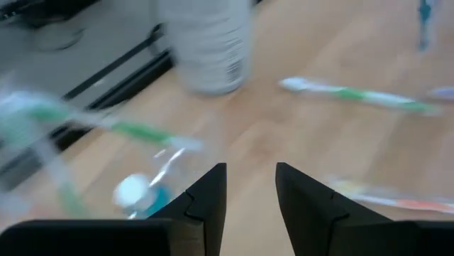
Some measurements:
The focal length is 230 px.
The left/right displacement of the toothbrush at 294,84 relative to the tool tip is 79 mm right.
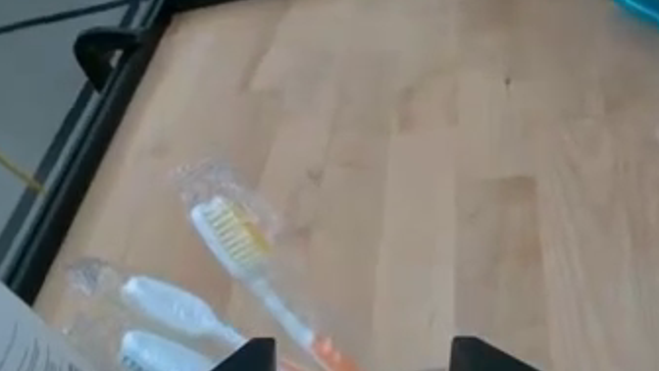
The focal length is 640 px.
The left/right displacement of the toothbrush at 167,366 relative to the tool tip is 51 mm left.
